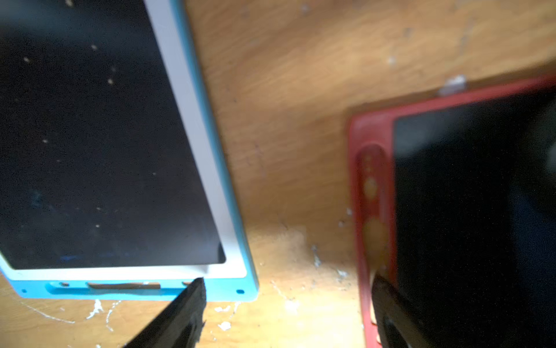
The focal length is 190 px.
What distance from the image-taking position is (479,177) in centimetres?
6.7

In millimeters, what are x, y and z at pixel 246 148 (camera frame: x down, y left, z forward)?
(-10, 15, 78)

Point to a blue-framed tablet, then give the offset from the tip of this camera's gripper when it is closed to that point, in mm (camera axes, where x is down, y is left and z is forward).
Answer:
(105, 150), offset (-61, 79, -10)

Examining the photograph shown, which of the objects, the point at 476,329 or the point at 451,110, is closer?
the point at 451,110

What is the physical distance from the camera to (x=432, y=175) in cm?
6.9

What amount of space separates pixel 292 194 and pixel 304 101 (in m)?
0.035

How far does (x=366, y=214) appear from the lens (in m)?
0.078

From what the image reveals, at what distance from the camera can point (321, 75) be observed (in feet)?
0.212

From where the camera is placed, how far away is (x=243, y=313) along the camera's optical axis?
113mm

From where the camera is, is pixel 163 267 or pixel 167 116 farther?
pixel 163 267

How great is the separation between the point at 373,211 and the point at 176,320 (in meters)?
0.083

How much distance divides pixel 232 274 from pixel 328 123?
8.2 centimetres

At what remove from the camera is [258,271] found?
10.0 centimetres

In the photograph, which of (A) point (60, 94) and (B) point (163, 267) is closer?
(A) point (60, 94)

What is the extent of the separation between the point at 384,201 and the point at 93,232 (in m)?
0.146

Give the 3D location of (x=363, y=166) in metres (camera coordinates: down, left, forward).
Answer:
(-0.003, -0.030, 0.073)

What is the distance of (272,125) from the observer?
7.3cm

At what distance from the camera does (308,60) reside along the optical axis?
64 millimetres
